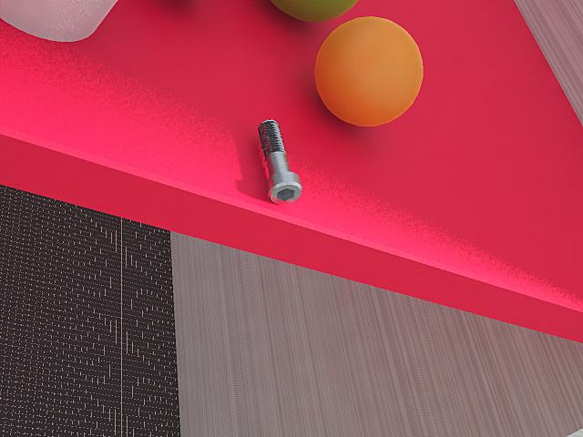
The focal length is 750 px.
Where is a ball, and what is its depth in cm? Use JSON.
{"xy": [368, 71], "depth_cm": 36.7}
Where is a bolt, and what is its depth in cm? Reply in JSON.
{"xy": [278, 166], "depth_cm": 32.9}
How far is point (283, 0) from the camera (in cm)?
42.0
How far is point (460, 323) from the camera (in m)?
0.688
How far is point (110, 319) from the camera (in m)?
1.144
